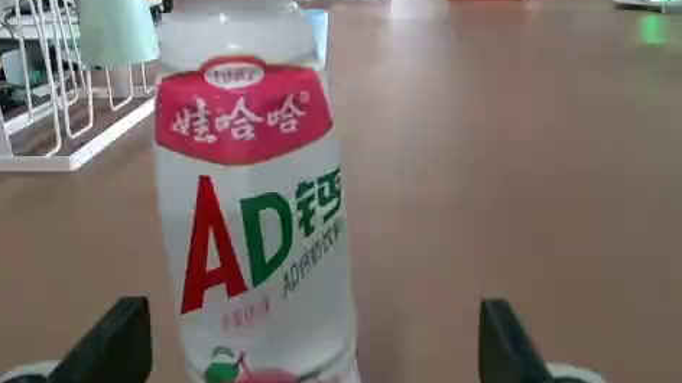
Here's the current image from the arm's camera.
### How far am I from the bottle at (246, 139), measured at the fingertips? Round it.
About 2 inches.

